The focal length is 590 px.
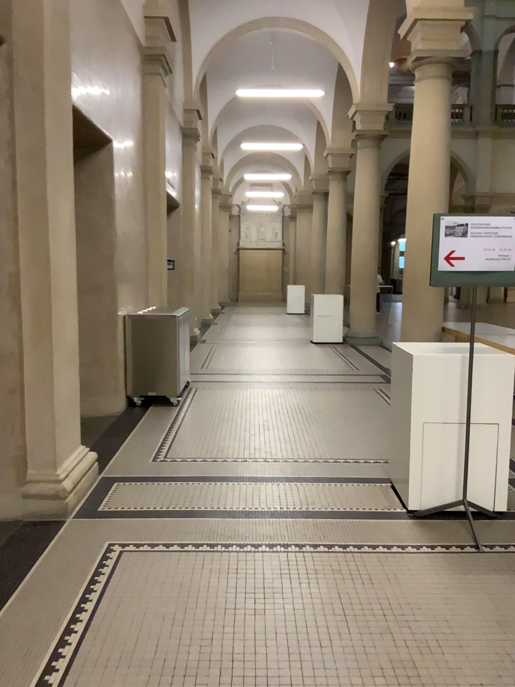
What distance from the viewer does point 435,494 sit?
3647 mm

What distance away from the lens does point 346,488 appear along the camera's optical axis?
406 centimetres

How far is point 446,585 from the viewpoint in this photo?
281 centimetres

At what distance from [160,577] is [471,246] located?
2.40 meters

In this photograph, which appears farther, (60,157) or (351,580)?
(60,157)

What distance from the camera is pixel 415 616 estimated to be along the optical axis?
257cm

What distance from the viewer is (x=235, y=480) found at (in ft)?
13.8

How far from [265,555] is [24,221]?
90.4 inches

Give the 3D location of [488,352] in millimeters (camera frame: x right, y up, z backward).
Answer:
(1392, -54, -3572)

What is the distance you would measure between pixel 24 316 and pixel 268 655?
226cm

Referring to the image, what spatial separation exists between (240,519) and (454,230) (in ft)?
6.84

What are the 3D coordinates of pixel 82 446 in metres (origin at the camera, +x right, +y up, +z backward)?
(-1.25, -0.74, -4.22)

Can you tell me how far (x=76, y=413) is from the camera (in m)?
4.01

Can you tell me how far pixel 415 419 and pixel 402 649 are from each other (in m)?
1.49

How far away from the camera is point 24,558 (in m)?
3.07

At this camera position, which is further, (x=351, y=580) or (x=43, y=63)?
(x=43, y=63)

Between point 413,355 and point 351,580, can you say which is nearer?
point 351,580

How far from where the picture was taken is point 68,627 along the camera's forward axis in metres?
2.48

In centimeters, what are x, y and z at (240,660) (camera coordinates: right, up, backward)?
(-6, -122, -228)

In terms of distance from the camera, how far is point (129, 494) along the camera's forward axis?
3.91m

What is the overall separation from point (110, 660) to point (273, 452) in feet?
8.68
